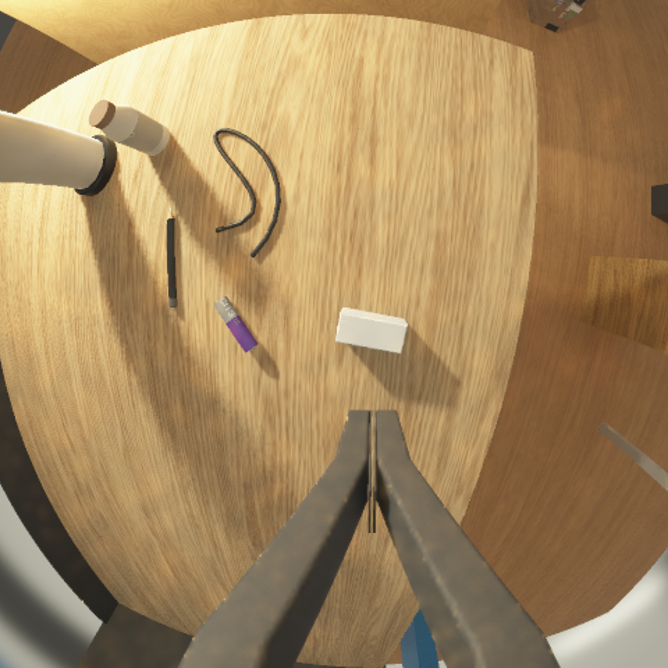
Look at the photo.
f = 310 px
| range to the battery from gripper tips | 26 cm |
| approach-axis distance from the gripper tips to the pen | 22 cm |
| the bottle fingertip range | 37 cm |
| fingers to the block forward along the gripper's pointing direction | 19 cm |
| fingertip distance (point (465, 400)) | 28 cm |
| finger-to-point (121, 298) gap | 40 cm |
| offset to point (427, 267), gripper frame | right 6 cm, up 5 cm, forward 23 cm |
